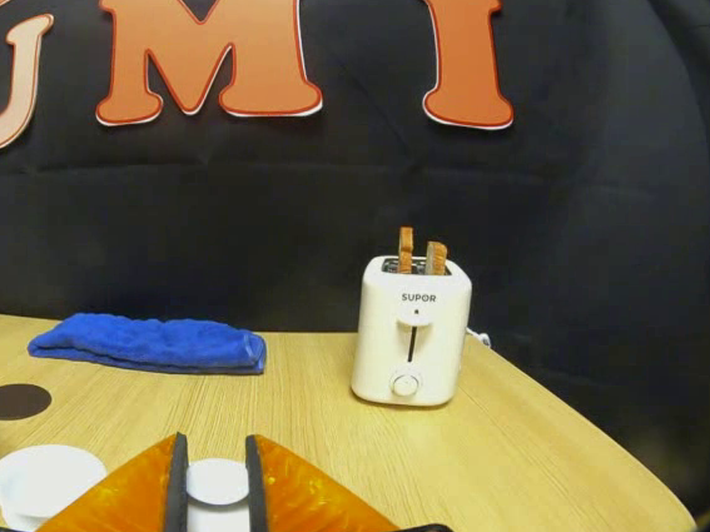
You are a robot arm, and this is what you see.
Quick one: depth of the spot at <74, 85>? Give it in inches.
20.3 in
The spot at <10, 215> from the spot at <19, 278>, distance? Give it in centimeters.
15.0 cm
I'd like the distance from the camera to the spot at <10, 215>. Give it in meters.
0.554 m
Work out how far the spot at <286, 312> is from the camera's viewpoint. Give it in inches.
25.9 in
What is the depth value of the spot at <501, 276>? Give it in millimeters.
627 mm
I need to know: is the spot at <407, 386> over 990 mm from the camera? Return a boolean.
false
